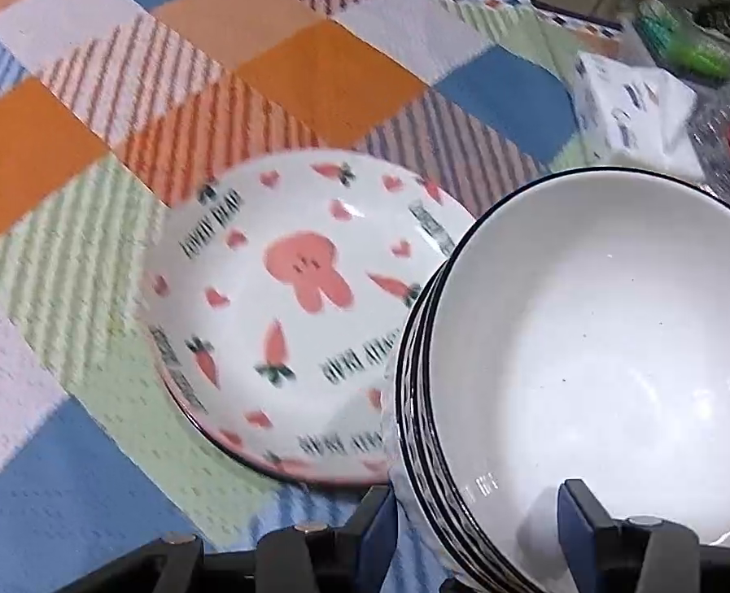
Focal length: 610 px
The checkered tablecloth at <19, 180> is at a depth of 380 mm.
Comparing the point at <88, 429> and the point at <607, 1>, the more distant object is the point at <607, 1>.
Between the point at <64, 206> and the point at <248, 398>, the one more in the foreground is the point at <248, 398>.
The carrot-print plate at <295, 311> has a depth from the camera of 344 mm.
